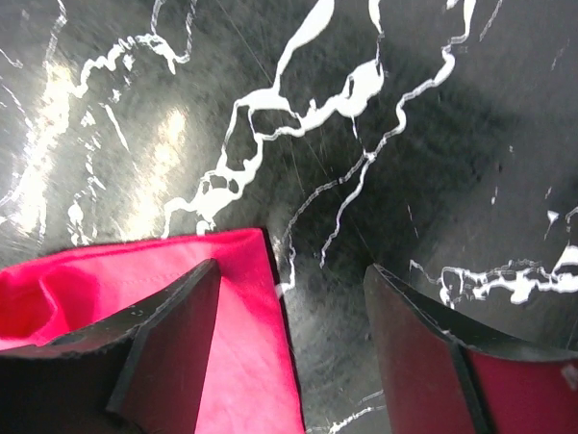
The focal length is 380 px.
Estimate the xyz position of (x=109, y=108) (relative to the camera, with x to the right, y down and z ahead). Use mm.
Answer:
(-72, -44, 152)

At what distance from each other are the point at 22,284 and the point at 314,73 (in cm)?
15.3

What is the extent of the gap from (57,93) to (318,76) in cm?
10.6

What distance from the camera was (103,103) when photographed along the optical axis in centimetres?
15.2

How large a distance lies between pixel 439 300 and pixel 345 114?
8.4 cm

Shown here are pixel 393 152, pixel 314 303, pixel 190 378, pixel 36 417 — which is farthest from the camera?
pixel 314 303

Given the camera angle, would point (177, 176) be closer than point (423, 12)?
No

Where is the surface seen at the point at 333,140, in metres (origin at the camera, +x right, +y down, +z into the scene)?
(0.017, -0.029, 0.142)

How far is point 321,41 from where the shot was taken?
134 millimetres

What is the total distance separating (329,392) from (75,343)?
12.8 centimetres

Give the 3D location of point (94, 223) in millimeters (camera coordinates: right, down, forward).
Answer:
(-86, 3, 166)

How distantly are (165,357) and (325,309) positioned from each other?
3.23 inches

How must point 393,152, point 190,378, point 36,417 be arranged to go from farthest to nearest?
point 393,152 → point 190,378 → point 36,417

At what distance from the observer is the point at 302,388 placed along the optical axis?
0.17 meters

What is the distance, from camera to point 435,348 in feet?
0.25

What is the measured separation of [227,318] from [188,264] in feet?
0.10

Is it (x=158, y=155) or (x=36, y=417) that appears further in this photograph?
(x=158, y=155)

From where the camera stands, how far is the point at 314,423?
0.18m

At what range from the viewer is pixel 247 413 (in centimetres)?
17.6

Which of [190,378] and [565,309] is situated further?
[565,309]

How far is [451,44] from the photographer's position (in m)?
0.13

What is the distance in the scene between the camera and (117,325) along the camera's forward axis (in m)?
0.09

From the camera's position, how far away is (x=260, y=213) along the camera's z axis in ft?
0.50
